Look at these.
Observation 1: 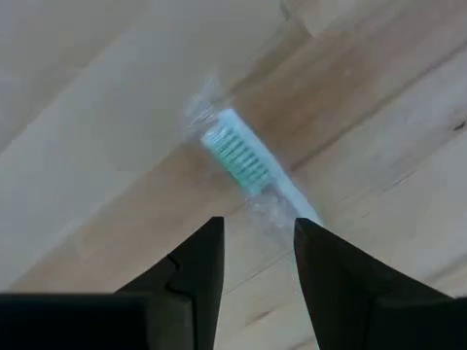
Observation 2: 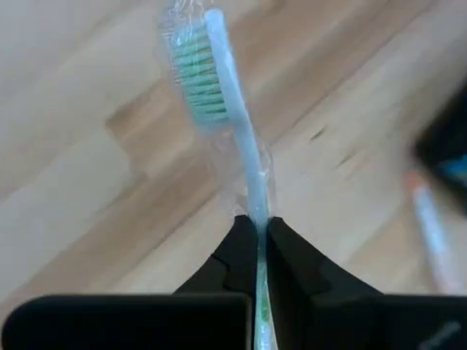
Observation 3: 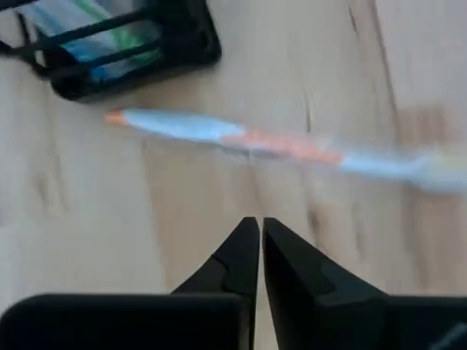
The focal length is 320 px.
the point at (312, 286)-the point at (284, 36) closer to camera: The point at (312, 286)
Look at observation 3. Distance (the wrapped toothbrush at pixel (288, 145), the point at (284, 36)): 5.6 cm
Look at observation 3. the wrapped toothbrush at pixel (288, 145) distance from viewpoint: 15.8 cm
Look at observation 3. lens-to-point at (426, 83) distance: 15.8 cm
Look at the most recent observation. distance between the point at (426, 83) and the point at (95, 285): 19.5 cm
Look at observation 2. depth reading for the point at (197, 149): 19.9 cm
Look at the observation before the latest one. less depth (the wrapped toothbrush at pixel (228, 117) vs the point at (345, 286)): The point at (345, 286)
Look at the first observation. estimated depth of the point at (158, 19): 10.7 cm
